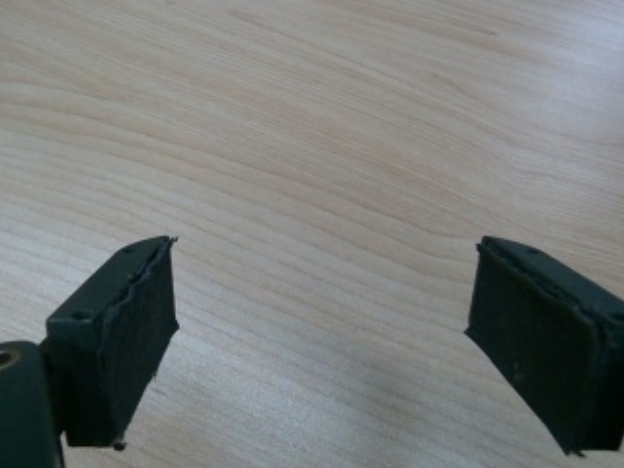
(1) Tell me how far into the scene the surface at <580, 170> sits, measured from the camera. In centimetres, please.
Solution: about 19.6 cm
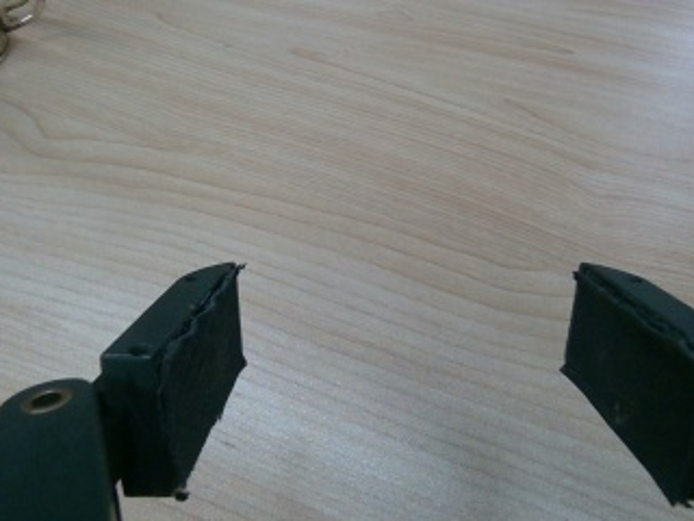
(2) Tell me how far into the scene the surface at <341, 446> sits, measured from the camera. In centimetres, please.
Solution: about 13.8 cm
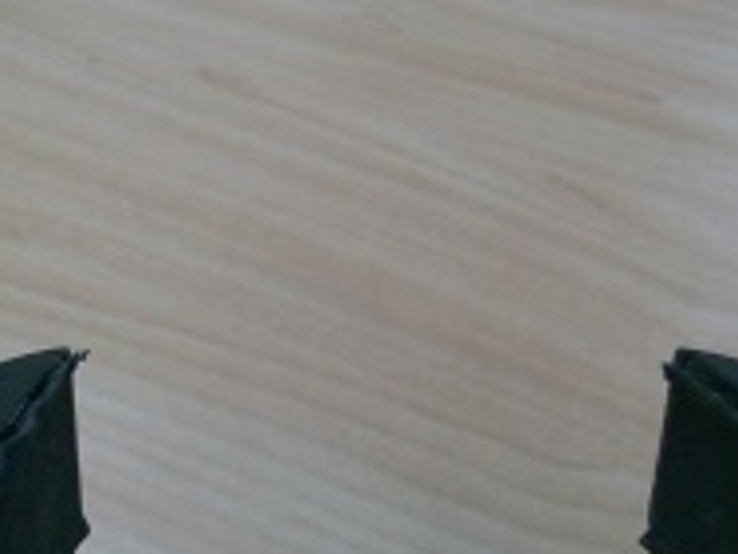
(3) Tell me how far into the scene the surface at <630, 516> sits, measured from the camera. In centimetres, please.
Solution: about 18.7 cm
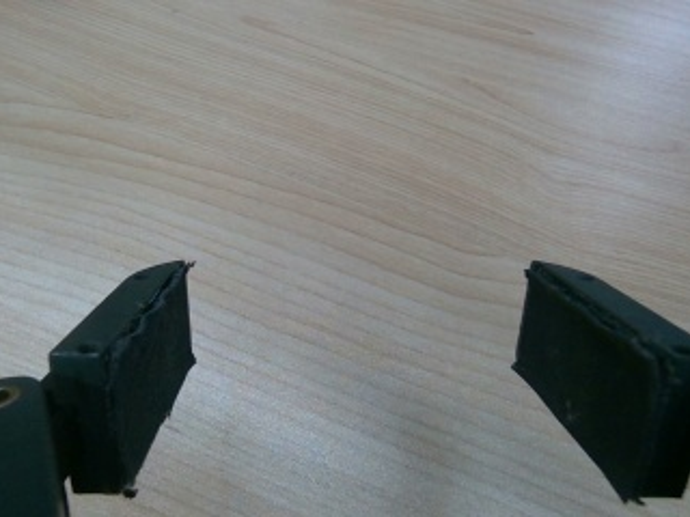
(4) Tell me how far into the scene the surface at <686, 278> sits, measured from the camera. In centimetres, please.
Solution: about 17.6 cm
